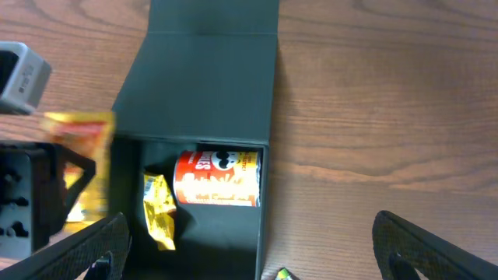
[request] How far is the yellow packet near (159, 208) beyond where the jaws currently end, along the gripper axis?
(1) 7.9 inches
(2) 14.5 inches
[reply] 1
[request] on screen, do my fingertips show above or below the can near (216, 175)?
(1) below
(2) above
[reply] 1
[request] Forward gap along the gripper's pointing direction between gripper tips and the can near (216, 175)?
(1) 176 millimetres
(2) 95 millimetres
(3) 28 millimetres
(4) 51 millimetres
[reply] 1
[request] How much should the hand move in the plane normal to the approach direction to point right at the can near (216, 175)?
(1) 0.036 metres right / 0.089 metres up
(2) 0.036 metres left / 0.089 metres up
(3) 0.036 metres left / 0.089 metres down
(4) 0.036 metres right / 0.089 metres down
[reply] 3
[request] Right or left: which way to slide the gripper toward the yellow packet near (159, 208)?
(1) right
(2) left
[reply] 2
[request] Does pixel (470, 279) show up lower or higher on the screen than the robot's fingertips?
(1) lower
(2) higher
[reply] 1
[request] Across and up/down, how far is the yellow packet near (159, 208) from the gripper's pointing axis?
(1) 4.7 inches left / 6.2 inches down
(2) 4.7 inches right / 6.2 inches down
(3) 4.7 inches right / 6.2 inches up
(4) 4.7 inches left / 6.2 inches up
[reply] 1
